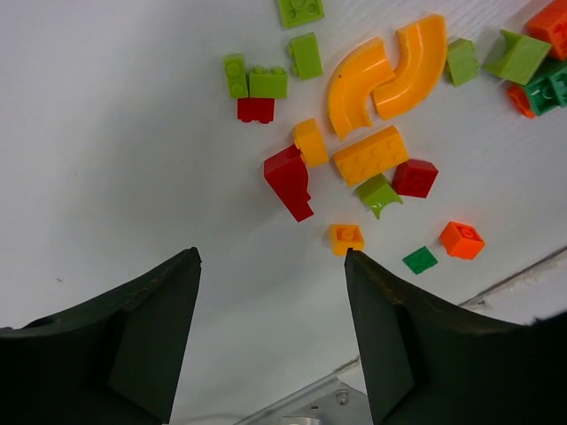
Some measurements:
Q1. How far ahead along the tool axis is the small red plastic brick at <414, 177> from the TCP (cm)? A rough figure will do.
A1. About 4 cm

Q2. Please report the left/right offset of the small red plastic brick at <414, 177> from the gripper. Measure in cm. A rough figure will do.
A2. Right 7 cm

